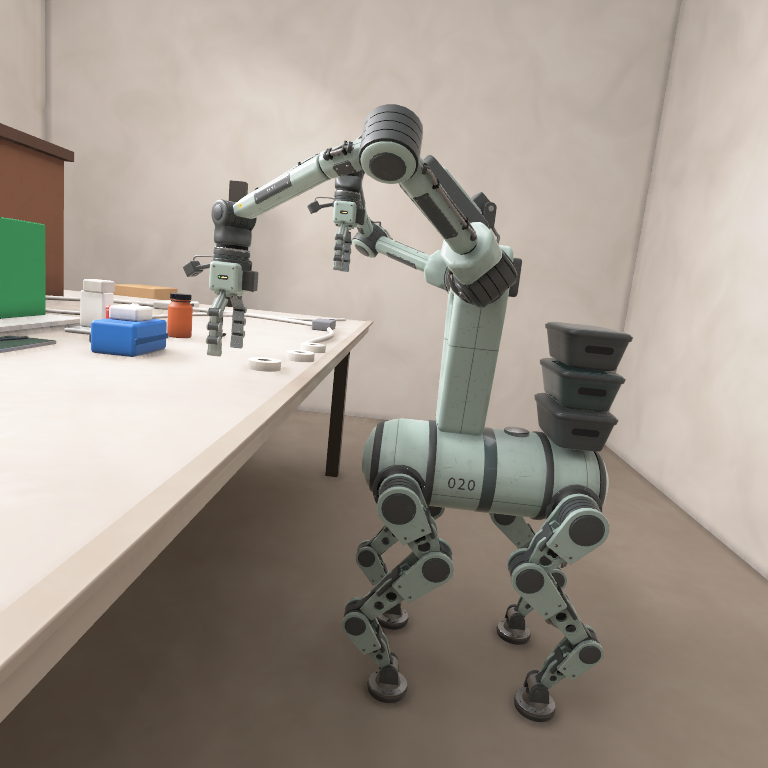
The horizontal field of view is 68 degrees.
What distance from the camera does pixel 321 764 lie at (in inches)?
43.70

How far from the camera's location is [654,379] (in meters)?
3.21

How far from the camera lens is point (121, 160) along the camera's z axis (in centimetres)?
372.2

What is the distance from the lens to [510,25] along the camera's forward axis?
136.64 inches

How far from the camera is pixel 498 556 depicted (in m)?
2.06

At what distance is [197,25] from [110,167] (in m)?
1.05

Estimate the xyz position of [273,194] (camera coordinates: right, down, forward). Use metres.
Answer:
(-0.179, -0.307, 0.924)

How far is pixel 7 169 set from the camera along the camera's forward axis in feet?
6.47

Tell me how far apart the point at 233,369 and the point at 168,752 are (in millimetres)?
752

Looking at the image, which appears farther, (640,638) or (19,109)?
(19,109)

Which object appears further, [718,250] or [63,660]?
[718,250]

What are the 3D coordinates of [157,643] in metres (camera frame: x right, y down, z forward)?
(-0.561, 0.643, 1.411)

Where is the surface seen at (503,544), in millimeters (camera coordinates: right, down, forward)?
(455, 611, 2167)

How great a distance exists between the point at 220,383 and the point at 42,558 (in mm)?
603

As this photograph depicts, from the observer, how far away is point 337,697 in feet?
4.24

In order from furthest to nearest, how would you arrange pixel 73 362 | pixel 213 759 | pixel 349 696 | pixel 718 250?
pixel 718 250 → pixel 349 696 → pixel 213 759 → pixel 73 362

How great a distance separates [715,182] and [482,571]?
7.308 ft

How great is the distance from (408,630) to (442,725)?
1.114 ft

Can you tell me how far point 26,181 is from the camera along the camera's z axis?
81.58 inches

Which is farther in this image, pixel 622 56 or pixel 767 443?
pixel 622 56

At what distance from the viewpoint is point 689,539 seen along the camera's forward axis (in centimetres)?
239.7

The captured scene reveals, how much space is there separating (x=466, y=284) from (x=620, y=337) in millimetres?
377

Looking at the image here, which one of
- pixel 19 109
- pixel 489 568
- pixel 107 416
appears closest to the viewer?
pixel 107 416
